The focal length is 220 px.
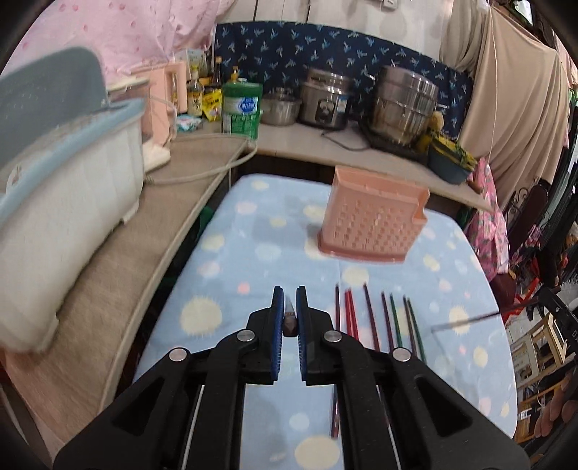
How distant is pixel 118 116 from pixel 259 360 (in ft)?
0.979

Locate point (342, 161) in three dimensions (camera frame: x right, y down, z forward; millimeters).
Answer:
(163, -226, 652)

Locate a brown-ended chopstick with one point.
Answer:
[289, 323]

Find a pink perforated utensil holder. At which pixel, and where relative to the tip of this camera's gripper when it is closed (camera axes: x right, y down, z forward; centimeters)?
(372, 224), offset (13.6, -5.1, 21.8)

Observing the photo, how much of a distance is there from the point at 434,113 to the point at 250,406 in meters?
1.206

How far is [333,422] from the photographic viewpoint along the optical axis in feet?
0.645

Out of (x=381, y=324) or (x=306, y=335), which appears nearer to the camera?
(x=306, y=335)

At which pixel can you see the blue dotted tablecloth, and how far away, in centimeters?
(274,224), 44.5 centimeters

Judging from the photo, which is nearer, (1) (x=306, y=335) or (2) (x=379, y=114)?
(1) (x=306, y=335)

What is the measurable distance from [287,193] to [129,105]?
403mm

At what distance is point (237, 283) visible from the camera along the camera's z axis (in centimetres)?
33.4

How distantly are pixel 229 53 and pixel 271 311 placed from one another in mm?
1299

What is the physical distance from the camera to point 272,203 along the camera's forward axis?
0.499m

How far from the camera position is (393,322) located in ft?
1.018

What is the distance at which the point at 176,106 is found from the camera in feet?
1.617

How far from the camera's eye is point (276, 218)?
0.459 meters

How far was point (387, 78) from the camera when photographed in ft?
2.151

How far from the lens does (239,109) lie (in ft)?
1.867

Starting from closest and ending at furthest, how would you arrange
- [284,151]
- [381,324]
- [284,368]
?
1. [284,368]
2. [381,324]
3. [284,151]

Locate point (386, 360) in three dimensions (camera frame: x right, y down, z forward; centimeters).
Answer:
(3.5, 4.6, 6.6)
